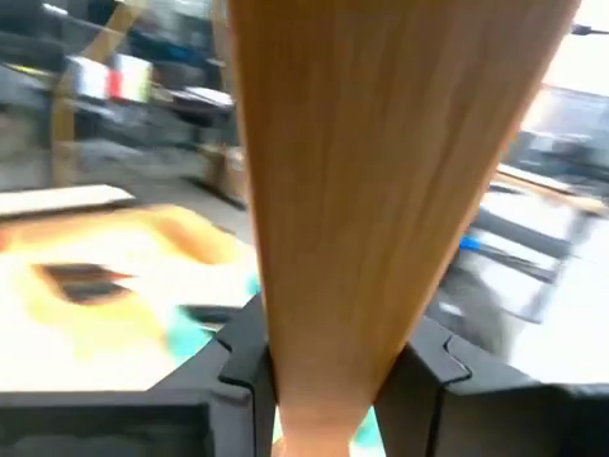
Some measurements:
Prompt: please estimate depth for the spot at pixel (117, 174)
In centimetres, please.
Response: Seen from the camera, the spot at pixel (117, 174) lies at a depth of 357 centimetres.

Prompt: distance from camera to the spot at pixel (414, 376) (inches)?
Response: The range from the camera to the spot at pixel (414, 376) is 3 inches.

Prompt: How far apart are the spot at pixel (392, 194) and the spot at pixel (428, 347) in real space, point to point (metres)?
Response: The segment joining the spot at pixel (392, 194) and the spot at pixel (428, 347) has a length of 0.03 metres.

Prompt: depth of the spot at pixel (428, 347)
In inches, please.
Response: The spot at pixel (428, 347) sits 3 inches from the camera.

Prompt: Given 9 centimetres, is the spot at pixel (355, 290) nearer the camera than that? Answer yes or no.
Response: yes

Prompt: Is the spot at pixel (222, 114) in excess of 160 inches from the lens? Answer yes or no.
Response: no

